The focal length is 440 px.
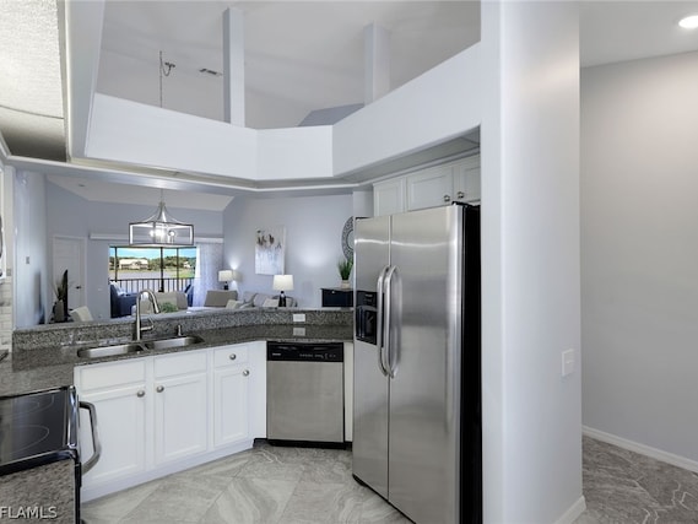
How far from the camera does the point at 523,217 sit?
82.3 inches

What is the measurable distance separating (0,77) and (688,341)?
4088mm

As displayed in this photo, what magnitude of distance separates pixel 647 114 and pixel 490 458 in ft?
9.01

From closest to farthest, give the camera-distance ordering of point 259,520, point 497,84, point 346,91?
1. point 497,84
2. point 259,520
3. point 346,91

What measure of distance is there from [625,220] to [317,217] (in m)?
5.30

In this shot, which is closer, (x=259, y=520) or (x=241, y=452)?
(x=259, y=520)

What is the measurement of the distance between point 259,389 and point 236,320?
30.8 inches

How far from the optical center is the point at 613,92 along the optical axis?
3328 millimetres

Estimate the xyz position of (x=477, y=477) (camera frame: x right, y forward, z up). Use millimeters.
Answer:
(657, 2234, -1099)

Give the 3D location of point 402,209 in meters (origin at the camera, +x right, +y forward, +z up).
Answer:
(0.39, 3.17, 0.38)

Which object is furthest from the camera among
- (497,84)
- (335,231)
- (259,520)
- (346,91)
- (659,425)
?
(335,231)

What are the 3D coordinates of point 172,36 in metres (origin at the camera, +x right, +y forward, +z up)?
(-1.49, 3.78, 1.90)

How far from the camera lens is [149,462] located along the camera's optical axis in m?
2.91

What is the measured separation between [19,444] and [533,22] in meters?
2.74

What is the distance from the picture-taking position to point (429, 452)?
7.53ft

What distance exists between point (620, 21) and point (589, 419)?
290 centimetres

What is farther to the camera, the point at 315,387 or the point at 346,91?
the point at 346,91

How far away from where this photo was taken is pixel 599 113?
134 inches

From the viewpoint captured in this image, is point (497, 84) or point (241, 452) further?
point (241, 452)

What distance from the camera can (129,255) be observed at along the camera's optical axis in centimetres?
959

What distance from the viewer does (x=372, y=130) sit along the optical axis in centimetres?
294

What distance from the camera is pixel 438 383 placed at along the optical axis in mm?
2238

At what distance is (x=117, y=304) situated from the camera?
874 centimetres
